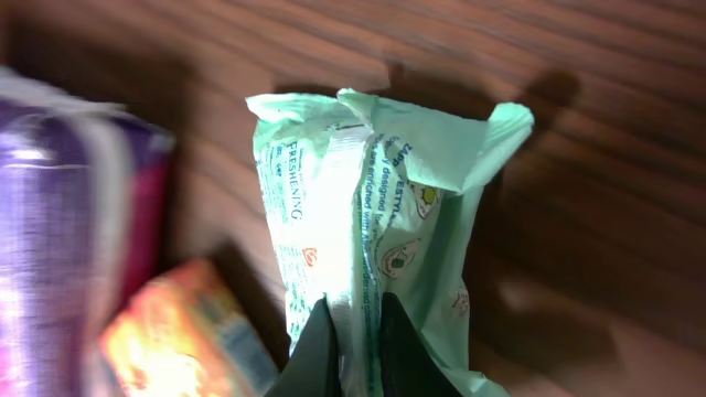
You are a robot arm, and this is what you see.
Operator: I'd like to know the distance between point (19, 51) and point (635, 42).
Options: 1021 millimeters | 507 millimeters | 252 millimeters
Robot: 252 millimeters
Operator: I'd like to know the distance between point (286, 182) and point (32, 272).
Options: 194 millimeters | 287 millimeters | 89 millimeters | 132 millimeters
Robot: 89 millimeters
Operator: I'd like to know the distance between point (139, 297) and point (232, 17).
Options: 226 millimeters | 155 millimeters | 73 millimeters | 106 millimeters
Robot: 106 millimeters
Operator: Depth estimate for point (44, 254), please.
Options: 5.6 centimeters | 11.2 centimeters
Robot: 11.2 centimeters
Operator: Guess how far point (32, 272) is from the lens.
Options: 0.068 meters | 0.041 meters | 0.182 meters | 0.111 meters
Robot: 0.111 meters
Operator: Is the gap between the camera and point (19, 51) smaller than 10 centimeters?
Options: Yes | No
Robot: No
